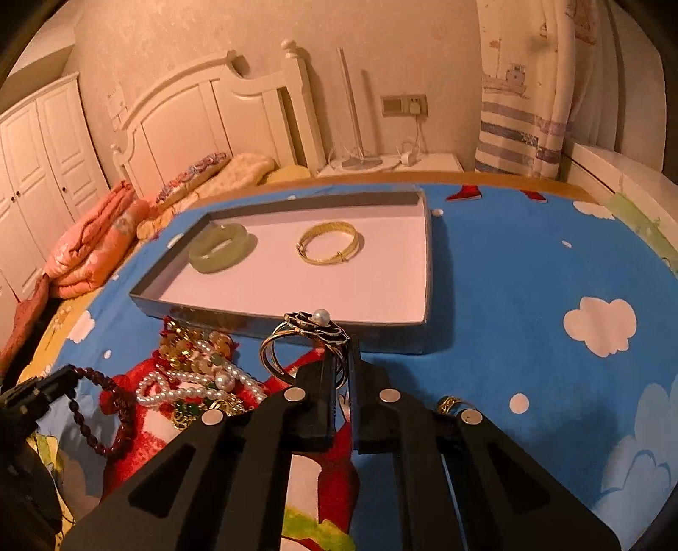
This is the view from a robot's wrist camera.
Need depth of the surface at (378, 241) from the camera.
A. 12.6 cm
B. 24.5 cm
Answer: B
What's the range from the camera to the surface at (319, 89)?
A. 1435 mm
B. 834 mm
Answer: B
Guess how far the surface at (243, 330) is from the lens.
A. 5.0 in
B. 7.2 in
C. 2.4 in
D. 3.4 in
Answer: B
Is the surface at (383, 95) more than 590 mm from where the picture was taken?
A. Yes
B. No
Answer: A
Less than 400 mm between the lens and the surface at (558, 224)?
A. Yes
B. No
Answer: A
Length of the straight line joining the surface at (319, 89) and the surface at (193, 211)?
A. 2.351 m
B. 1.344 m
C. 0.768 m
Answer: C
